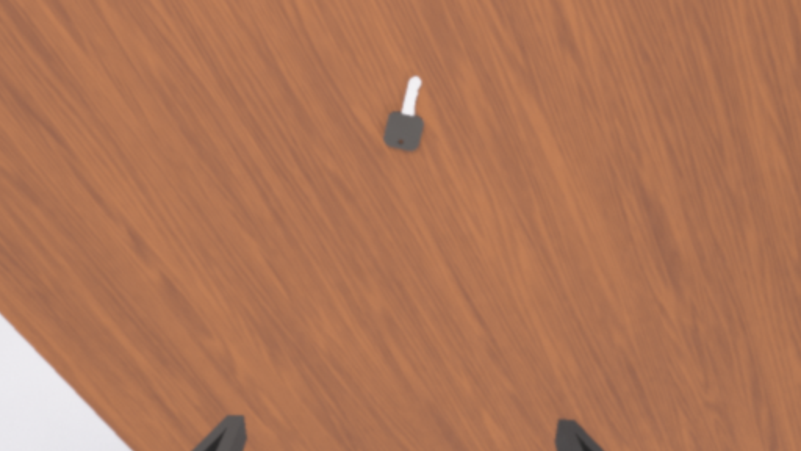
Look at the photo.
[request] Should the TCP slide left or right to align with the surface at <82, 190>?
[reply] left
[request] What's the fingertip-to-target distance if the target is the key? I need it in cm.
[reply] 29.1
[request] distance camera the surface at <82, 190>
I need it in cm.
[reply] 43.2
